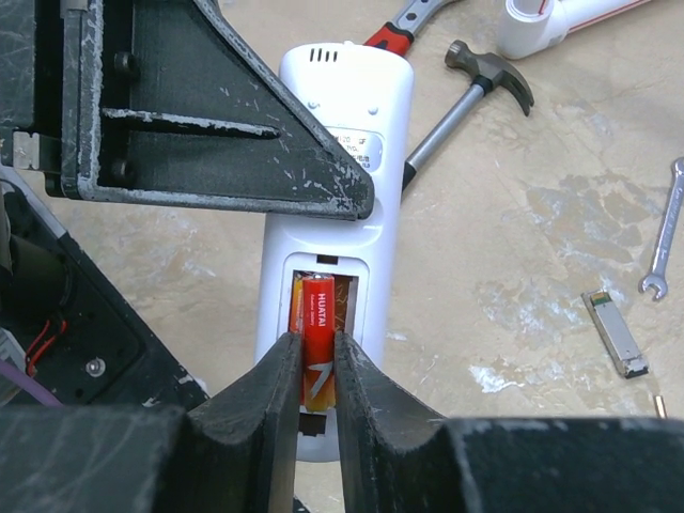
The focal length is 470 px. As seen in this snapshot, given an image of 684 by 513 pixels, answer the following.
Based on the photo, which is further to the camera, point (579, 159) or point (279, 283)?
point (579, 159)

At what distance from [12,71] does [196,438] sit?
124 mm

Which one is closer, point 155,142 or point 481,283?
point 155,142

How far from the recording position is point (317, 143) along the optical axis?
5.41 inches

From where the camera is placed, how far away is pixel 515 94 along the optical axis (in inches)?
14.55

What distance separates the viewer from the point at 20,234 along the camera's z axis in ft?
1.204

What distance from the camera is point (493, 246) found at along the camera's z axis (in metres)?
0.335

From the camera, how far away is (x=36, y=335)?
0.337 metres

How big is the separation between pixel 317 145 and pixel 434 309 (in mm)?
212

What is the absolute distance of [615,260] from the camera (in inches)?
12.74

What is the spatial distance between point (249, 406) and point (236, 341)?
10.12 inches

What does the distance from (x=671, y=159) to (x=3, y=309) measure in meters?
0.476

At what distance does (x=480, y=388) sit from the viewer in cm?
30.5

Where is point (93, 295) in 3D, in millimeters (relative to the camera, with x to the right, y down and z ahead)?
(-191, 30, 346)

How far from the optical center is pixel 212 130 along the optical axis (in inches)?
5.18

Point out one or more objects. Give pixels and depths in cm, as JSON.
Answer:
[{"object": "orange-red battery", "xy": [316, 326], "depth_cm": 14.2}, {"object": "spanner", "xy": [667, 231], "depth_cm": 32.4}, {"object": "orange strip", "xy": [297, 305], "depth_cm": 15.2}]

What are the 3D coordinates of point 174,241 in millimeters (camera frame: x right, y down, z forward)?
(-133, -12, 361)

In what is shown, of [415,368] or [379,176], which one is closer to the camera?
[379,176]
